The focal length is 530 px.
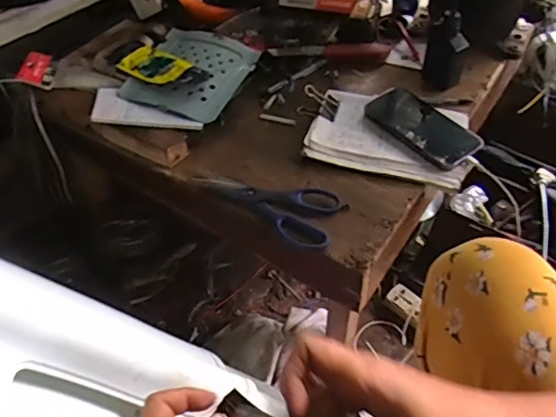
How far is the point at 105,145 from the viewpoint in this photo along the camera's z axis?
77.2cm

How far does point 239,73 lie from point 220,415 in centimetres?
58.3

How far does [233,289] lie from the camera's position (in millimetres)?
986

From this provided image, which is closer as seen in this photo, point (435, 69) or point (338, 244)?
point (338, 244)

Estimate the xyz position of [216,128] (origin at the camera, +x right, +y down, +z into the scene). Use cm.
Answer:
(-9.0, -11.6, 76.5)

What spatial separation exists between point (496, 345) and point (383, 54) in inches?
22.73

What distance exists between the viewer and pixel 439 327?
44.5 cm

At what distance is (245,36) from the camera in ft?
2.847

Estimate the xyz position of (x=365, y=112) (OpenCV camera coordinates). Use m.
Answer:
(0.128, -0.141, 0.776)

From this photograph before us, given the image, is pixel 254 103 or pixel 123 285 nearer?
pixel 254 103

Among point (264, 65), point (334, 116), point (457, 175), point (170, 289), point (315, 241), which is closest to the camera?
point (315, 241)

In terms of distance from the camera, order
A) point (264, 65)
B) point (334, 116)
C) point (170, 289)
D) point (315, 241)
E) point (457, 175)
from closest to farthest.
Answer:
point (315, 241) < point (457, 175) < point (334, 116) < point (264, 65) < point (170, 289)

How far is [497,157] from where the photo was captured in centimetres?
101.1

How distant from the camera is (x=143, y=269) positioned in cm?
99.7

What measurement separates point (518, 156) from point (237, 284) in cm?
59.0

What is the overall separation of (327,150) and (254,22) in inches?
11.73

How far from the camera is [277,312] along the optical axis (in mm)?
944

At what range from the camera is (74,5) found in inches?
35.41

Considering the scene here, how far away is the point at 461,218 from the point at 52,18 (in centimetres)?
76.8

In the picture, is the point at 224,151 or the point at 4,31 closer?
the point at 224,151

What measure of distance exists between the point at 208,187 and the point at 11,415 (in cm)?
36.3

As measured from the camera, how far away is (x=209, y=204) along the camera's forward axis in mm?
697

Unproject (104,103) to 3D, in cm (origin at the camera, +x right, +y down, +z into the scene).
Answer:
(-24.7, -14.9, 75.0)
